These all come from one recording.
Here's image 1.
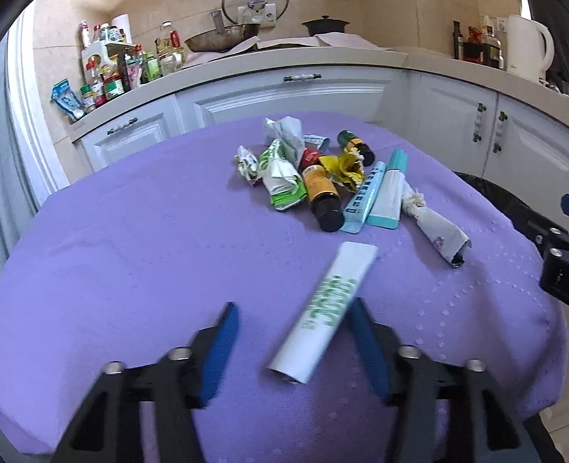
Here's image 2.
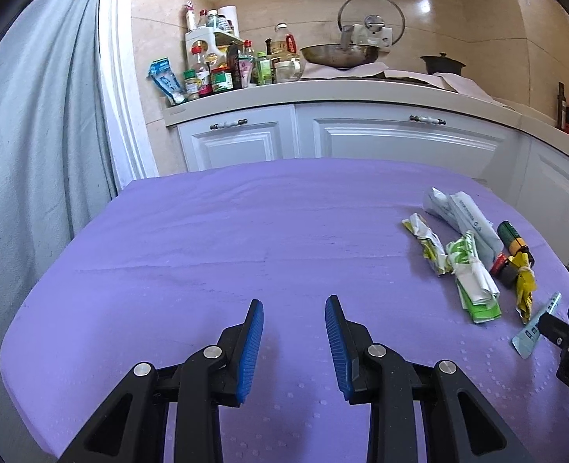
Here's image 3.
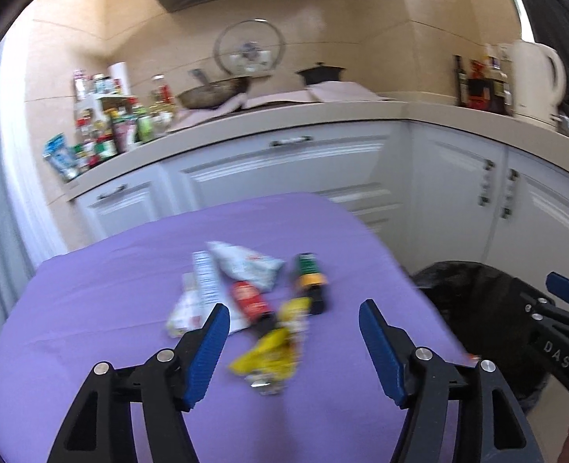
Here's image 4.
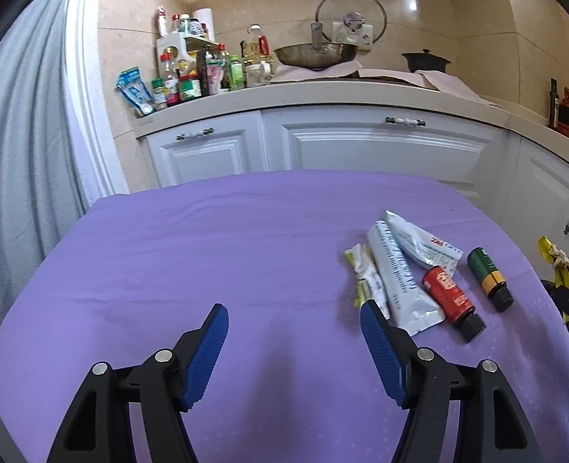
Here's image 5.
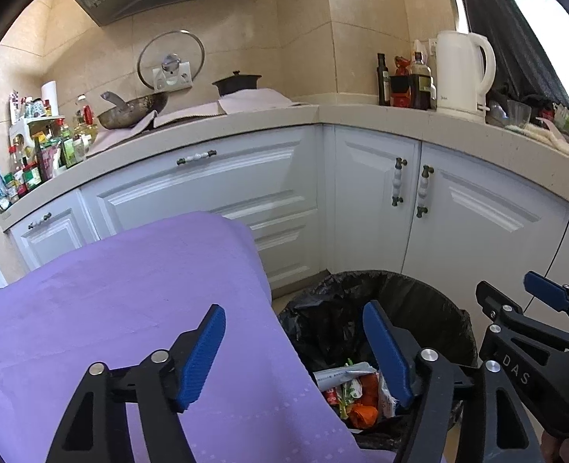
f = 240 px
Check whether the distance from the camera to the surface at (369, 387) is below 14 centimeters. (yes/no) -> no
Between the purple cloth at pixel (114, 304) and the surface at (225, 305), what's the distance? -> 16.1 centimeters
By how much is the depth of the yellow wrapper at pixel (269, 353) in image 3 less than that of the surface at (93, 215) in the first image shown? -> 10.7 centimeters
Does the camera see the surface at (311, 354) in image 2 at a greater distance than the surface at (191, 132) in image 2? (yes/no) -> no
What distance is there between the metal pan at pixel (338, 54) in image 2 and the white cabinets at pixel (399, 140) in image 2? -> 37.8 centimeters
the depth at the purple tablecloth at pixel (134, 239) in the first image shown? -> 19.7 centimeters
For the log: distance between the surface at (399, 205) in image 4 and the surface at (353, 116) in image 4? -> 38.1 centimeters
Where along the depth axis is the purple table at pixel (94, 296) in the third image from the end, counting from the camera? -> 27.2 centimeters
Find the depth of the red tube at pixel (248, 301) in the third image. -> 20.6 centimeters
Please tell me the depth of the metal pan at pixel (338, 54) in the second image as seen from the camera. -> 65.3 centimeters
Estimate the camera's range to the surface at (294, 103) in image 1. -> 70.0 centimeters
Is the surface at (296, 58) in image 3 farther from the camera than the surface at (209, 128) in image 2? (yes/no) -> yes
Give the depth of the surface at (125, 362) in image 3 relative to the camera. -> 17.2 centimeters
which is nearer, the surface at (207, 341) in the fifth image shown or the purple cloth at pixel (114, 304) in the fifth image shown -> the surface at (207, 341) in the fifth image shown
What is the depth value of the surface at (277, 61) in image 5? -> 106.2 centimeters
